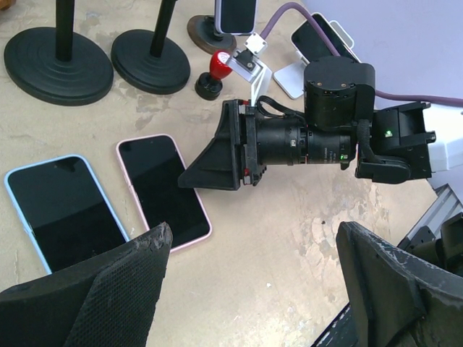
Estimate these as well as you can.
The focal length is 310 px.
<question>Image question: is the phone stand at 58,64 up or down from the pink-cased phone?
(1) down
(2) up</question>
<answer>(2)</answer>
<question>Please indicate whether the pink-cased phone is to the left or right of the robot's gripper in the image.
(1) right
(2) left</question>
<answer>(2)</answer>
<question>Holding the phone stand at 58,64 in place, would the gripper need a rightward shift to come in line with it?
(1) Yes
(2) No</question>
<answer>(2)</answer>
